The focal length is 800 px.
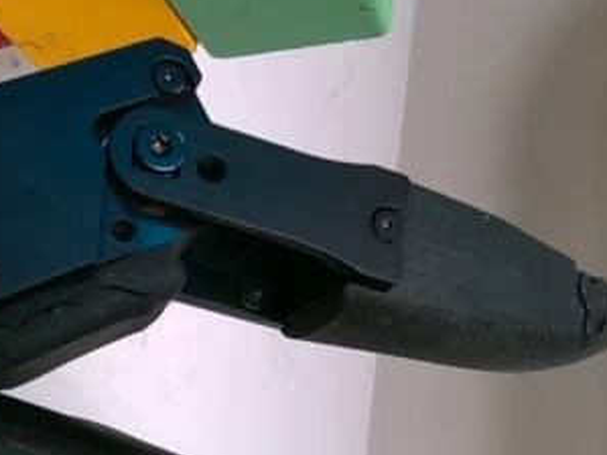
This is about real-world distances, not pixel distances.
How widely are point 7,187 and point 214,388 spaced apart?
367 millimetres

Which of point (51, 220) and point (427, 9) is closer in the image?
point (51, 220)

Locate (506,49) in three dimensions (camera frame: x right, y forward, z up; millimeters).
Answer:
(260, 1094, 229)

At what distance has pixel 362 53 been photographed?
791mm

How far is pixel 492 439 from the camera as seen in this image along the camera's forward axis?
0.802m

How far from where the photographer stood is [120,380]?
344 millimetres

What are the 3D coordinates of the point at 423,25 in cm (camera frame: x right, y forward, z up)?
(15.8, 112.7, 27.1)

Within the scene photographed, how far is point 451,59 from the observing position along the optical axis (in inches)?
43.22

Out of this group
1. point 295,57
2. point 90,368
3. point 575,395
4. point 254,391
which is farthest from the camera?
point 575,395

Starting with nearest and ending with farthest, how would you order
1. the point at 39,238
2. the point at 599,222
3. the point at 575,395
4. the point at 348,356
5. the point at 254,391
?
the point at 39,238
the point at 254,391
the point at 348,356
the point at 575,395
the point at 599,222

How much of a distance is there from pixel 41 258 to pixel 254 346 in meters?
0.417

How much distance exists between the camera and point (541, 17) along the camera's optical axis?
1111 millimetres

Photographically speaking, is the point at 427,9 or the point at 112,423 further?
the point at 427,9

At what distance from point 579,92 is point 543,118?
0.192 ft

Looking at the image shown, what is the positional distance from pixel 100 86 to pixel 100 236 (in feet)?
0.059

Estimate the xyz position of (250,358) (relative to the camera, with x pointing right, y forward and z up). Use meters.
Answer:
(-0.033, 0.488, -0.081)

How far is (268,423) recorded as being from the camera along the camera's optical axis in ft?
1.666

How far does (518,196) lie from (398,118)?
0.172m

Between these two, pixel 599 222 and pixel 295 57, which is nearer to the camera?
pixel 295 57

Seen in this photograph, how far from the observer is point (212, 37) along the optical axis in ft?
0.678

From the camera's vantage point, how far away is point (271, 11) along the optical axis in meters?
0.197

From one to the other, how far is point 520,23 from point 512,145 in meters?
0.192

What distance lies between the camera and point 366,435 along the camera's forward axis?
0.739 meters
